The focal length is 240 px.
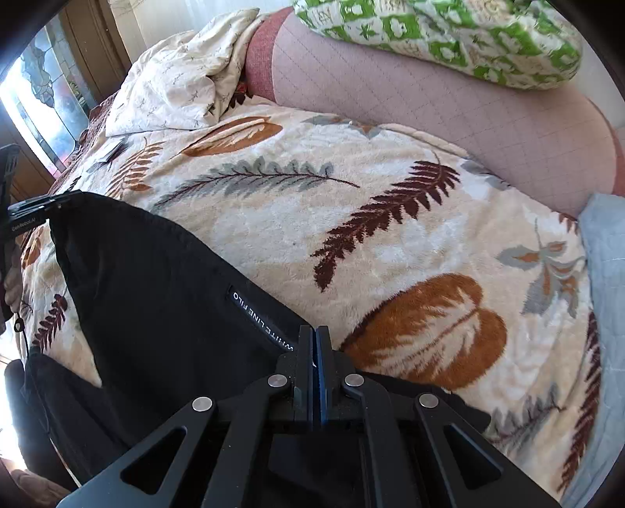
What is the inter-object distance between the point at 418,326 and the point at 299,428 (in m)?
0.14

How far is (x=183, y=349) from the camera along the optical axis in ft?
0.52

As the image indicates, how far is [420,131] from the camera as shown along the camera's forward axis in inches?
10.97

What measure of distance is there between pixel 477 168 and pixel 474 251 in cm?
15.4

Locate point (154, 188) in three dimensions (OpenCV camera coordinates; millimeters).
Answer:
(-217, -113, 272)

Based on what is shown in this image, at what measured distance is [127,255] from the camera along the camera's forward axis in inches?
7.24

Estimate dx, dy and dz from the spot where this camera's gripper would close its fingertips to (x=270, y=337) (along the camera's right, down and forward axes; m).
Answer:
(-0.026, 0.008, 0.024)

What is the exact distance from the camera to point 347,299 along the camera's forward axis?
0.19 metres

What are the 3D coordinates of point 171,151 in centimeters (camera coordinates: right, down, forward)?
(-22.6, -19.4, 31.3)

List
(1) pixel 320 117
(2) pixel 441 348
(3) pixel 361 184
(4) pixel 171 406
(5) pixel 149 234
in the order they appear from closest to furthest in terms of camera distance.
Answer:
(4) pixel 171 406 < (2) pixel 441 348 < (5) pixel 149 234 < (3) pixel 361 184 < (1) pixel 320 117

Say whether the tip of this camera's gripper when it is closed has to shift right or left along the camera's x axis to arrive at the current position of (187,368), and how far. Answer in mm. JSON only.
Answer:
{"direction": "left", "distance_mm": 92}

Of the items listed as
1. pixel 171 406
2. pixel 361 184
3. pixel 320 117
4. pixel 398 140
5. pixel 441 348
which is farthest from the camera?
pixel 320 117

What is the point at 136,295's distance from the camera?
0.562 feet

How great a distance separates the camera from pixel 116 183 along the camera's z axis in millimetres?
297

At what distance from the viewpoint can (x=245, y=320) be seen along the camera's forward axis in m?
0.16

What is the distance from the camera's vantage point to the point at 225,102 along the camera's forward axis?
34.0 cm

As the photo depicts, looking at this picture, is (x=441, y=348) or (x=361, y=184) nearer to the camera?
(x=441, y=348)

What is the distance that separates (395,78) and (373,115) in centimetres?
7.3

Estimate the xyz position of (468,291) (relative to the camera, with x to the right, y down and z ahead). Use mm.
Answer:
(142, 19, 180)

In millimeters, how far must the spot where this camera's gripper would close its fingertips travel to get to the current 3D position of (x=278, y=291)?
75

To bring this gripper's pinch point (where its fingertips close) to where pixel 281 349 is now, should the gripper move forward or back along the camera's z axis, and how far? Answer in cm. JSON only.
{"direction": "forward", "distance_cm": 2.2}

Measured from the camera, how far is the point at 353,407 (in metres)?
0.07

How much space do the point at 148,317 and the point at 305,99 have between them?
0.38 metres

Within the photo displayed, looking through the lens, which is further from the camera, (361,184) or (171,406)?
(361,184)

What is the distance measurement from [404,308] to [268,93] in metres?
0.41

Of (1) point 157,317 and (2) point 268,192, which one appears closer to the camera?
(1) point 157,317

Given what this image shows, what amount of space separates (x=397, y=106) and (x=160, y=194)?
0.35 m
